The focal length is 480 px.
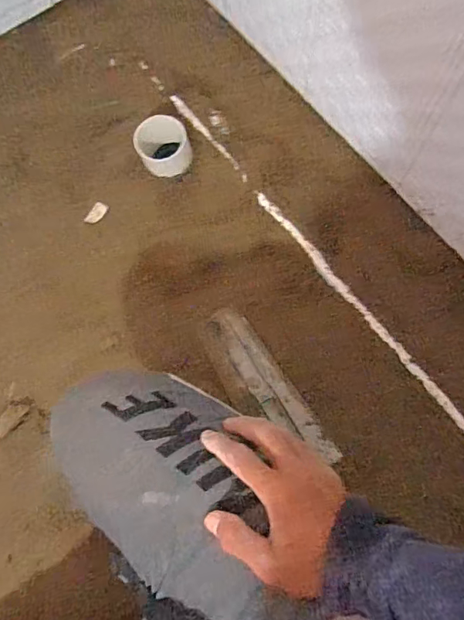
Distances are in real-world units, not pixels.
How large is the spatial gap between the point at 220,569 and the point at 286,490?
96 mm

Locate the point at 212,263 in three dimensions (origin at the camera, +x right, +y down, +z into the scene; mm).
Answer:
(-35, -84, 859)

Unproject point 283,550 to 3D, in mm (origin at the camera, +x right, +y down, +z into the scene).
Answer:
(40, 187, 379)

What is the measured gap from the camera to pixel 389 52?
2.121 ft

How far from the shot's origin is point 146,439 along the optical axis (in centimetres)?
45.6

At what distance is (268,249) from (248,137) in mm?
242

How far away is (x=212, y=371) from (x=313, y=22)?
58.5cm

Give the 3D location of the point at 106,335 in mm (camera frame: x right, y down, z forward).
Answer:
(-215, 44, 822)

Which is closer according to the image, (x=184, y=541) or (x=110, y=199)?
(x=184, y=541)

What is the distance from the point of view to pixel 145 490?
0.438m

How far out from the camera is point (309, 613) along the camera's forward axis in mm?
399

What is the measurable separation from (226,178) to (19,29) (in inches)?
22.49

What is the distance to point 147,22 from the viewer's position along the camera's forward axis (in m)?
0.975

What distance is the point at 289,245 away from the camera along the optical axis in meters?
0.840

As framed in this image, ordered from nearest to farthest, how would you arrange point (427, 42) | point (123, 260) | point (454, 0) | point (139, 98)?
1. point (454, 0)
2. point (427, 42)
3. point (123, 260)
4. point (139, 98)

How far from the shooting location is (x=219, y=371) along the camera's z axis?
2.579ft

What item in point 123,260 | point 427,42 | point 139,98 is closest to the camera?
point 427,42

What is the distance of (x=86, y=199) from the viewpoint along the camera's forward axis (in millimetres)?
905

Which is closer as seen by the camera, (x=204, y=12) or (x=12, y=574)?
(x=12, y=574)

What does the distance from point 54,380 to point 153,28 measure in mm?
733

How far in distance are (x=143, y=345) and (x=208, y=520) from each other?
0.440 metres

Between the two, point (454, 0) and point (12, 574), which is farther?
point (12, 574)

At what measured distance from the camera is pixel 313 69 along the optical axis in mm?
841
